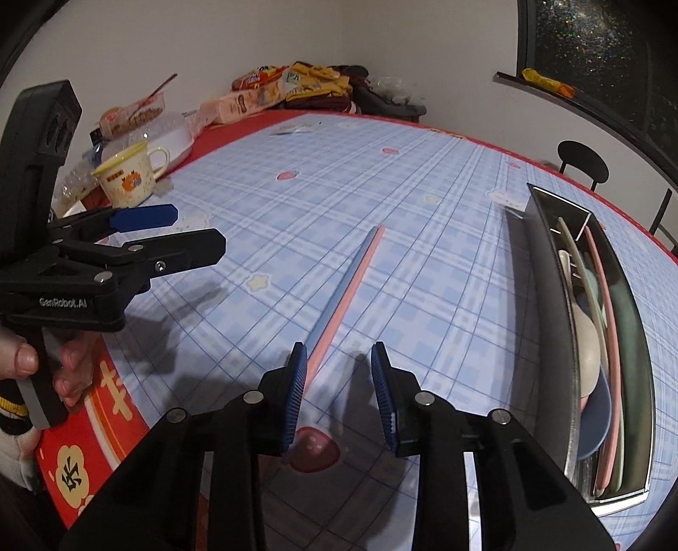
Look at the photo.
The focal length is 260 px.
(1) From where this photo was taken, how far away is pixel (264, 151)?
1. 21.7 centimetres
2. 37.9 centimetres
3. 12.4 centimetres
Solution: 2.
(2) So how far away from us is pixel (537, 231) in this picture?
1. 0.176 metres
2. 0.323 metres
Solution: 1.
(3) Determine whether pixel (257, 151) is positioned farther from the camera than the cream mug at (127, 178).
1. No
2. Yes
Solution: 2.
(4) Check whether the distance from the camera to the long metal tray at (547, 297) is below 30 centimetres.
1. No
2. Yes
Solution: 2.
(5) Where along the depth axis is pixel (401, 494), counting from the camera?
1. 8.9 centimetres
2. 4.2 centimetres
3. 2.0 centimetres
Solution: 1.
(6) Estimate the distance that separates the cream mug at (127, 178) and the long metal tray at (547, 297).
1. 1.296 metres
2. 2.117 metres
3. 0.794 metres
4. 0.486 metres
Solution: 4.
